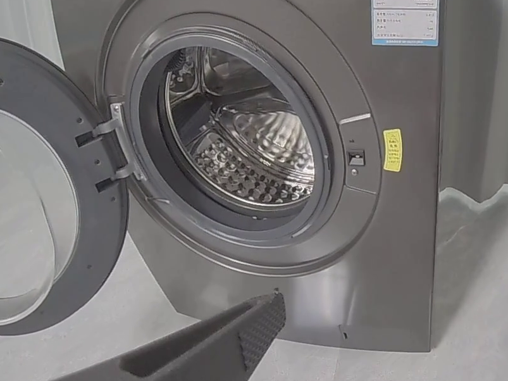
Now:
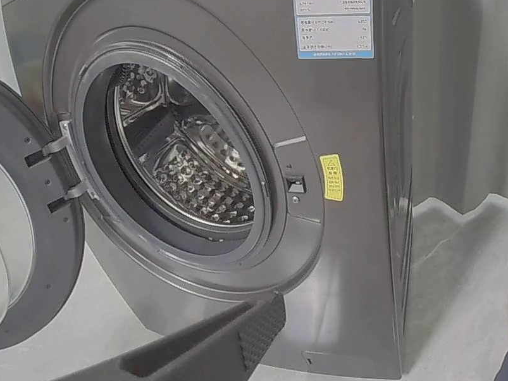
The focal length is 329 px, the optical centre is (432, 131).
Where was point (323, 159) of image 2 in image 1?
[386, 133]
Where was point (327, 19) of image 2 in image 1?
[399, 12]
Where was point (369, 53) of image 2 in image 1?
[434, 42]
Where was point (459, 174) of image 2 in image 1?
[477, 165]
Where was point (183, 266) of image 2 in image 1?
[228, 244]
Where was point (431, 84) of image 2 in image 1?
[452, 78]
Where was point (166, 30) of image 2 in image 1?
[240, 17]
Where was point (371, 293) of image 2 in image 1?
[414, 261]
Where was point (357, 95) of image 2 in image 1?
[421, 77]
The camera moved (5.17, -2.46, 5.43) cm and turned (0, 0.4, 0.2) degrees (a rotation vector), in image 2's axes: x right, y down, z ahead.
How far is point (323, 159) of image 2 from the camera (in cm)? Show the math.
Same point in image 1: (386, 133)
Lens distortion: small
Without the rotation = (386, 133) rotated by (0, -0.4, -0.2) degrees = (384, 133)
Disparity in x = 384 − 323 = 61 px
Pixels from centre = 384 − 432 = -48 px
Depth = (focal length × move right − pixels from centre × move ahead) ÷ disparity = (329 × 5.17 − (-48) × 5.43) ÷ 61 = (1700.93 − (-260.64)) ÷ 61 = 1961.57 ÷ 61 = 32.2 cm
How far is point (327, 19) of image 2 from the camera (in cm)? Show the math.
Same point in image 1: (399, 12)
Lens distortion: too large to triangulate
Depth ≈ 25.4 cm
